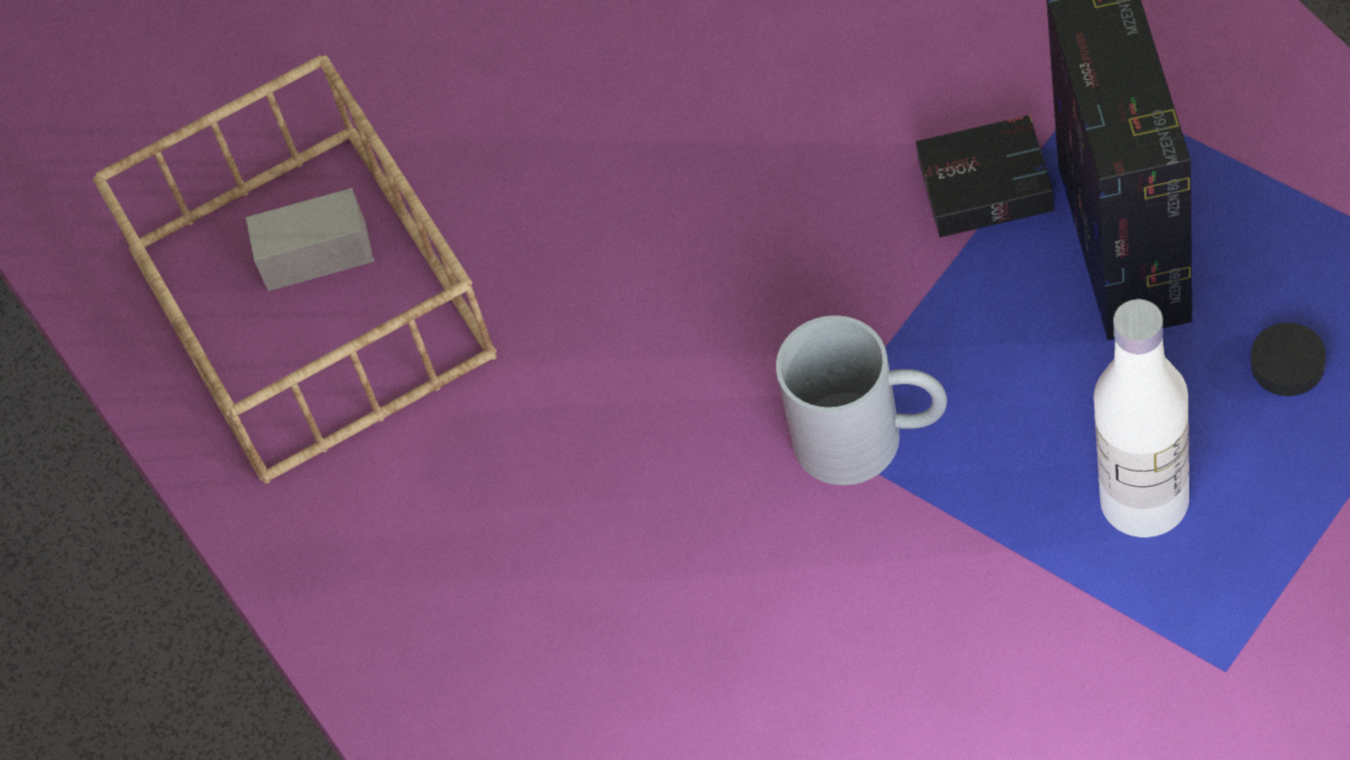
[request] Can you tell how far the cap located at column 1287, row 359 is from the camera?
[reply] 224 cm
[request] Can you tell how far the surface at column 671, row 202 is from the camera?
[reply] 240 cm
[request] Can you tell how far the bottle located at column 1142, row 428 is from the camera?
[reply] 208 cm
[request] Can you tell how far the surface at column 899, row 48 is from the camera?
[reply] 244 cm
[request] Can you tell how far the surface at column 989, row 648 is from the camera?
[reply] 218 cm
